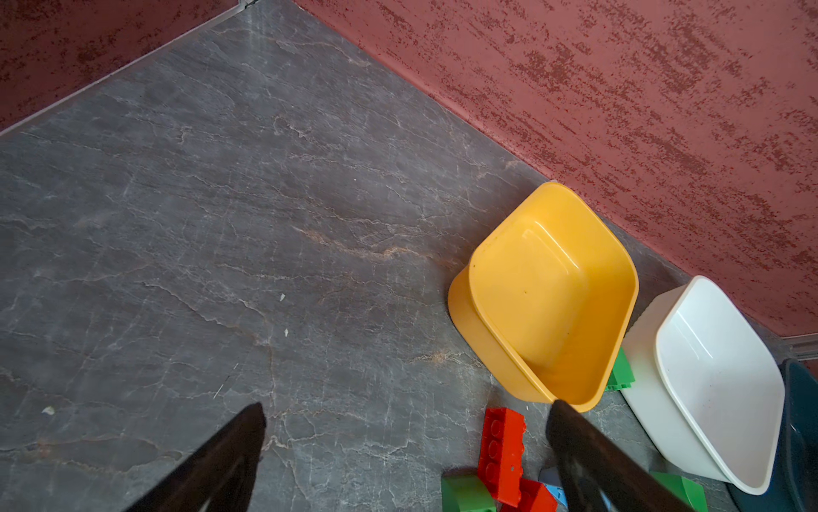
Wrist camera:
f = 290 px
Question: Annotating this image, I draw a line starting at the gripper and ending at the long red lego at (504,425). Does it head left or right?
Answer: Right.

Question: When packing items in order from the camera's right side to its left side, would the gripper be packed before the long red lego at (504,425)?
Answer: No.

